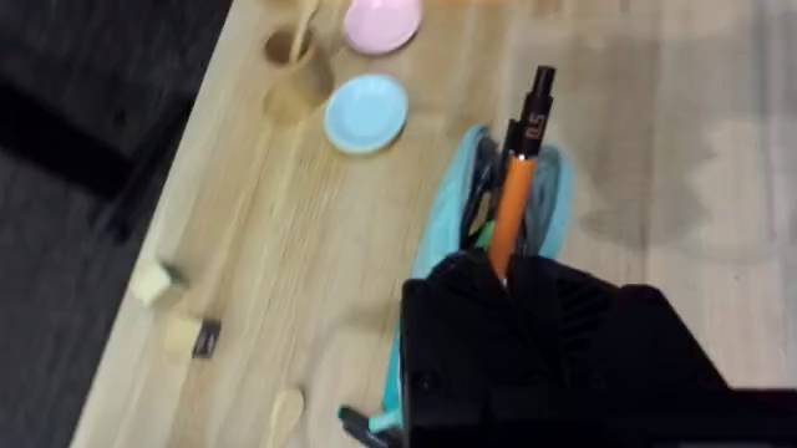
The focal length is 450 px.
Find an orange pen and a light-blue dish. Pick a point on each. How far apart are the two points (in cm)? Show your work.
Orange pen: at (536, 112), depth: about 17.5 cm
Light-blue dish: at (366, 106), depth: about 43.7 cm
Difference in the image plane: about 11.0 cm
Depth difference = 43.7 - 17.5 = 26.2 cm
Distance = sqrt(difference in the image plane^2 + depth difference^2) = sqrt(11.0^2 + 26.2^2) = 28.4 cm
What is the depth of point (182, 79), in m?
1.625
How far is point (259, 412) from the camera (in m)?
0.373
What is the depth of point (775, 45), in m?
0.401
